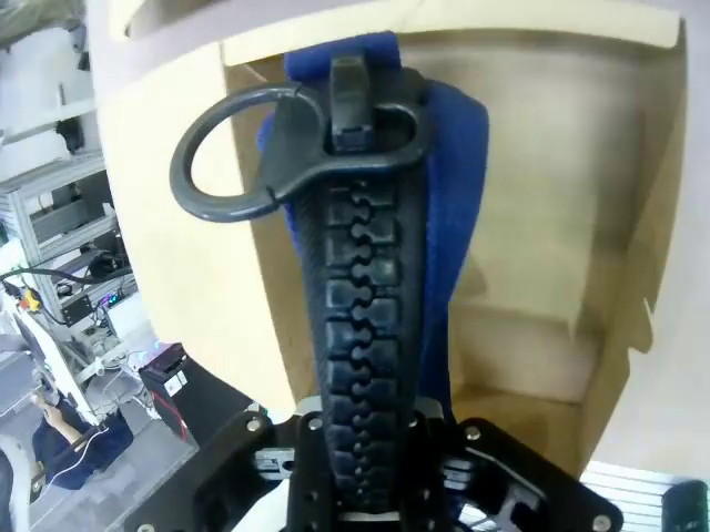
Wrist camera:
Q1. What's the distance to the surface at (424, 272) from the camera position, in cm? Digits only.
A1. 7.3

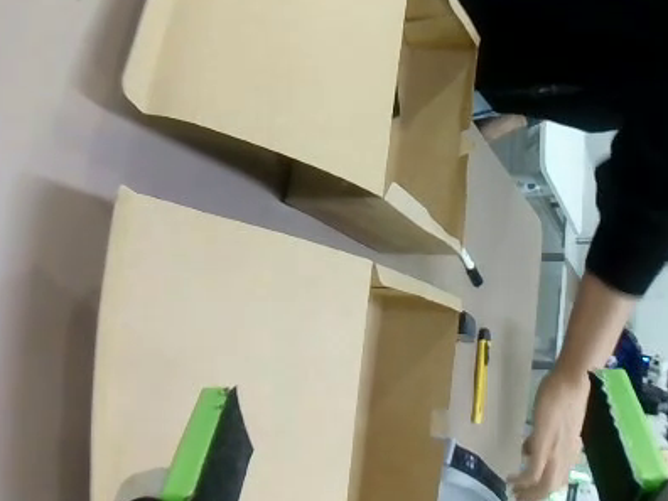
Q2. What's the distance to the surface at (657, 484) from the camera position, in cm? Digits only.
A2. 9.4

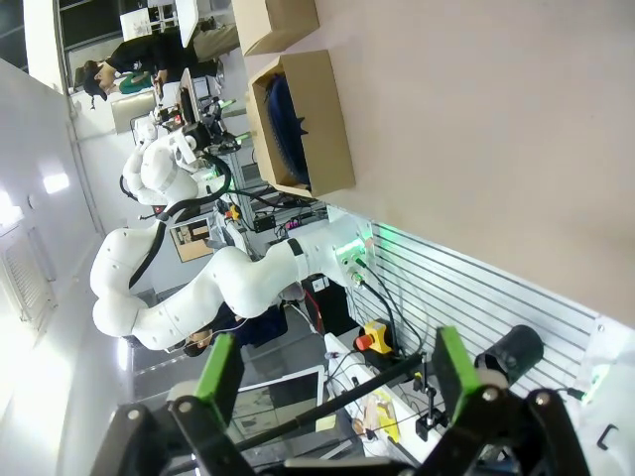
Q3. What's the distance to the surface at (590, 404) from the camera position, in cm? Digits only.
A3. 31.7

